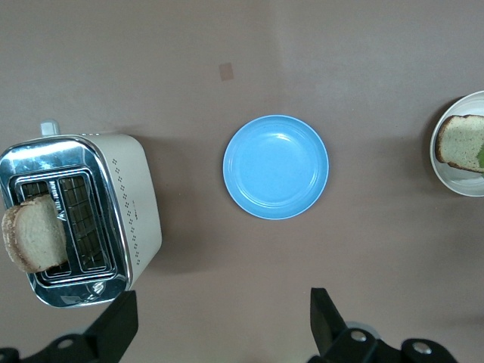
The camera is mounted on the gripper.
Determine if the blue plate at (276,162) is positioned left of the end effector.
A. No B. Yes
A. No

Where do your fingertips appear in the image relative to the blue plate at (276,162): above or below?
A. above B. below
B. below

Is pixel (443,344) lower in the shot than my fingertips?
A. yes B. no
A. yes

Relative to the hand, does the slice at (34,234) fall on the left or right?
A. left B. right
A. left

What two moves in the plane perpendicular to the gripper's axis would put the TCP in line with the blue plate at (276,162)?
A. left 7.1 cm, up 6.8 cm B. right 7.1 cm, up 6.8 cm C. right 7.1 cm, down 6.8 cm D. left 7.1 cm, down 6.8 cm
B. right 7.1 cm, up 6.8 cm

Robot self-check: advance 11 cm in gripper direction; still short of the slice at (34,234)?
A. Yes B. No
A. Yes

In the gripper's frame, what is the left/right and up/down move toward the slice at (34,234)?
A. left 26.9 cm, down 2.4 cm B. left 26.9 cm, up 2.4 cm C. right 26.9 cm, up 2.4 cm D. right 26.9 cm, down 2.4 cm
A. left 26.9 cm, down 2.4 cm

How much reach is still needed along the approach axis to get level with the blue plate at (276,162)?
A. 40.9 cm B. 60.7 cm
A. 40.9 cm

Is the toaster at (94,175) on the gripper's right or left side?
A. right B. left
B. left

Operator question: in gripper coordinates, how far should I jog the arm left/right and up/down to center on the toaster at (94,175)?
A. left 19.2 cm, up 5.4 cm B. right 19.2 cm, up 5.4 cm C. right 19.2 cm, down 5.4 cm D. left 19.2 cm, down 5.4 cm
A. left 19.2 cm, up 5.4 cm

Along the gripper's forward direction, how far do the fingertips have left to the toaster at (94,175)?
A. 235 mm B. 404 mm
A. 235 mm

